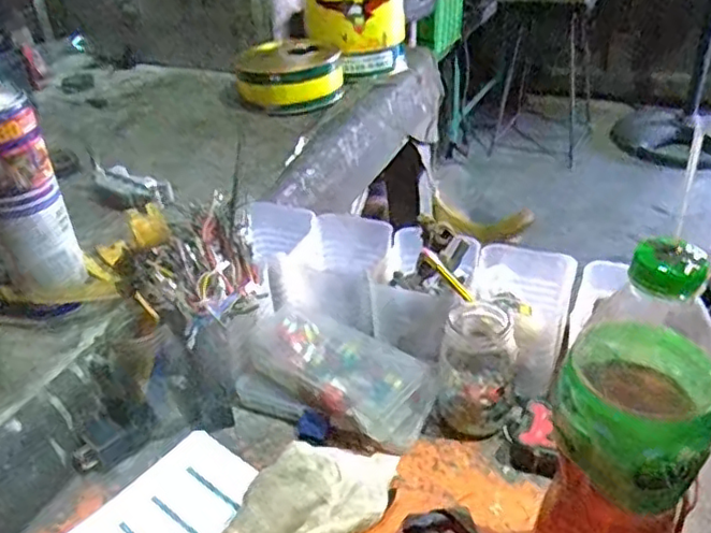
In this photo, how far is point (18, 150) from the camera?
1.768ft

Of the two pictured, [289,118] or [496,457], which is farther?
[289,118]

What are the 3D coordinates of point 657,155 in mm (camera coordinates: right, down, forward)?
(922, -339, 2062)

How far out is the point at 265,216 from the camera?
76.0cm

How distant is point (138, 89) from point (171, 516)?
0.75 m

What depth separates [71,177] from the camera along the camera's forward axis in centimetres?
87.5

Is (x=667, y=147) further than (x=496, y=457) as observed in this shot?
Yes

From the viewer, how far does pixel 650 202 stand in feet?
5.90

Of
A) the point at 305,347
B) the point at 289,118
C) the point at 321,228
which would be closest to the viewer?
the point at 305,347

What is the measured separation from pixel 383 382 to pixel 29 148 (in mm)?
347

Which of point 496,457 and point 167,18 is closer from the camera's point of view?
point 496,457

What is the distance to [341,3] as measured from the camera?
104.9cm

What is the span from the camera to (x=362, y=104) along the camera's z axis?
104.1 cm

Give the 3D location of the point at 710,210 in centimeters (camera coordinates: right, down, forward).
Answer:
(91.1, -14.5, 173.7)

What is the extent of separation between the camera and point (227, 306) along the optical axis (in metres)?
0.58

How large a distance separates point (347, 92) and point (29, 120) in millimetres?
577

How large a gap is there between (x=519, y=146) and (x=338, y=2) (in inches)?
43.41

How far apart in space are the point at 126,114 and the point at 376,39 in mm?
403

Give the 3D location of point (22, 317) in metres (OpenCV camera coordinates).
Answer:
(-0.312, 0.048, 0.633)

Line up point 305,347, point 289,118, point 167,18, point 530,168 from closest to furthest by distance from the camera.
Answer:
point 305,347, point 289,118, point 167,18, point 530,168

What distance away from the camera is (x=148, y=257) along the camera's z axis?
0.59m

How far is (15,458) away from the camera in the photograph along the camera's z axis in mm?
515

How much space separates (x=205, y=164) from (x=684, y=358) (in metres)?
0.65
